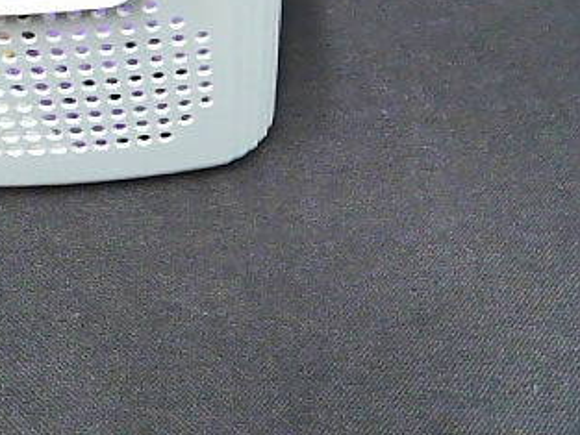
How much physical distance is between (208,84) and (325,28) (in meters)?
0.137

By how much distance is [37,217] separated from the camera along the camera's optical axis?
16.79 inches

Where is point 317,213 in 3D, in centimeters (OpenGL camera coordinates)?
(1.3, 0.2, -42.9)

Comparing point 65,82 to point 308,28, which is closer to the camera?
point 65,82

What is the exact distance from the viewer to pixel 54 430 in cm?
36.4

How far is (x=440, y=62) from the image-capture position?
49.1 centimetres

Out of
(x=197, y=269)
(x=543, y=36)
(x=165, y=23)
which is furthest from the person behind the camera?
(x=543, y=36)

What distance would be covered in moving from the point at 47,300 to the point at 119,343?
0.040 meters

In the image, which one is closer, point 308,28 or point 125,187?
point 125,187

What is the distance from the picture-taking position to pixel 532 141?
0.459 meters

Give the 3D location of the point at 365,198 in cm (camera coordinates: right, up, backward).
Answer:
(3.6, 0.9, -43.5)

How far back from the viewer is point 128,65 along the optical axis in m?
0.370

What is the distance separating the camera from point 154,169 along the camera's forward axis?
431 millimetres

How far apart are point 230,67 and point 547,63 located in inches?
7.58

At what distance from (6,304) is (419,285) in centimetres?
18.2

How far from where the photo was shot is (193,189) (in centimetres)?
43.8

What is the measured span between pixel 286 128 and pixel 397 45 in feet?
0.284

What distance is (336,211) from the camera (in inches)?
16.94

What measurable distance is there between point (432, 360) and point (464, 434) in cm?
3.2

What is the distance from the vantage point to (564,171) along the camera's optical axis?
44.8 centimetres

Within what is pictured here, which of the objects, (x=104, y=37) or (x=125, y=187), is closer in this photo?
(x=104, y=37)

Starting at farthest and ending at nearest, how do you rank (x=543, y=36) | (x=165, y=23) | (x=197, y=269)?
1. (x=543, y=36)
2. (x=197, y=269)
3. (x=165, y=23)

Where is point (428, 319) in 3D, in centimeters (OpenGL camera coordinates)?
(5.9, -4.3, -39.8)
